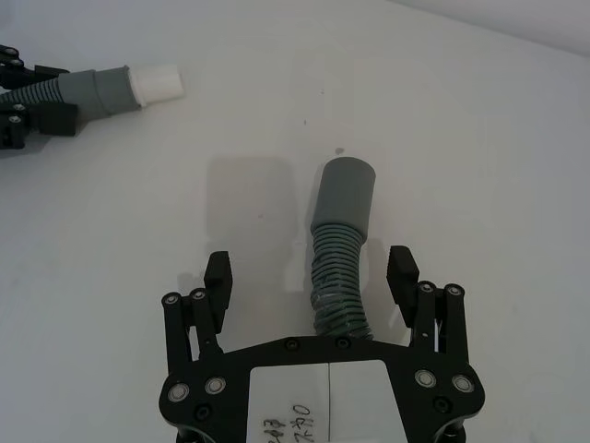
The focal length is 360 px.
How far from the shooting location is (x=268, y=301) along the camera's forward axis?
164 mm

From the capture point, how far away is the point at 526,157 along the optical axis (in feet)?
0.66

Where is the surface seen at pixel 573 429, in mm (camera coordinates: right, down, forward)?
(111, 84, 145)

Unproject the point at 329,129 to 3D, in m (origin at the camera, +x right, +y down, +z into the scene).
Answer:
(0.018, -0.051, 0.204)

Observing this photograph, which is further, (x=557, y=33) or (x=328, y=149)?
(x=557, y=33)

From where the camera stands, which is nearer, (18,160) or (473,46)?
(18,160)

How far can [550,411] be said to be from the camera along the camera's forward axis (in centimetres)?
14.8

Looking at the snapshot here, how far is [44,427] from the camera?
0.14 m

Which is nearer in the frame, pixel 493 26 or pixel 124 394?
pixel 124 394

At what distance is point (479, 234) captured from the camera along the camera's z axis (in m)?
0.18

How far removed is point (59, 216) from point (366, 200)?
15.0cm

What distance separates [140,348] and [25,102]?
0.468 feet

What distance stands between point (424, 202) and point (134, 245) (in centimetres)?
14.6

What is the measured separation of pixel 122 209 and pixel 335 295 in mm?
115

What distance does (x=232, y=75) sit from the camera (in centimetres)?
22.0

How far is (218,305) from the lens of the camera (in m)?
0.15

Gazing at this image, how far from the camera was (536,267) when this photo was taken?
17.5cm

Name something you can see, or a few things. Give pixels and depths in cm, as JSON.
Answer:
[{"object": "ribbed hose", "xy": [343, 208], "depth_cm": 15.2}]
